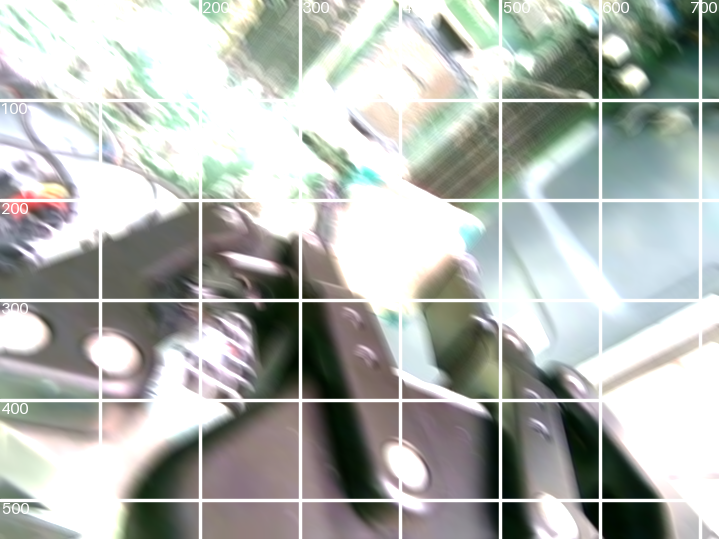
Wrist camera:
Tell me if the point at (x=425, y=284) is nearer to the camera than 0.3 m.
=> yes
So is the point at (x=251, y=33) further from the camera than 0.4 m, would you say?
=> no
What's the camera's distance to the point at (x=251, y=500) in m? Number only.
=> 0.055
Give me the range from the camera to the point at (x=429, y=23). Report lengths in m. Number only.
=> 0.221
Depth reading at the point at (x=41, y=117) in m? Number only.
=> 0.266
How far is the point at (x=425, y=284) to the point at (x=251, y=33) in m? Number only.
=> 0.162
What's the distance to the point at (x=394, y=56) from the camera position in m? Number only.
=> 0.229
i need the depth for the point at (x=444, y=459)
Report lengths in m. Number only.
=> 0.076
